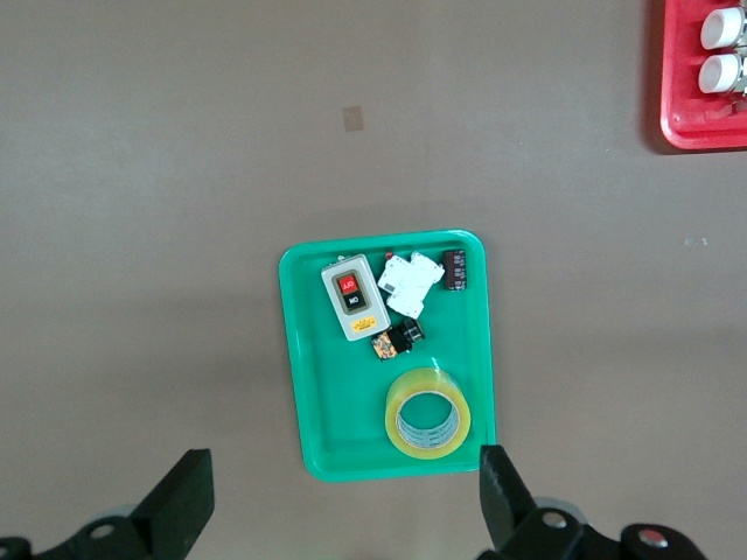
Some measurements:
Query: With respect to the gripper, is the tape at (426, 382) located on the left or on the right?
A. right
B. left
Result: A
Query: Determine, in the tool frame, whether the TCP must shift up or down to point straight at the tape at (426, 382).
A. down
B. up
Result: A
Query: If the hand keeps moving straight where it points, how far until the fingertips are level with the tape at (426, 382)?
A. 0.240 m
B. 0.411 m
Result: B
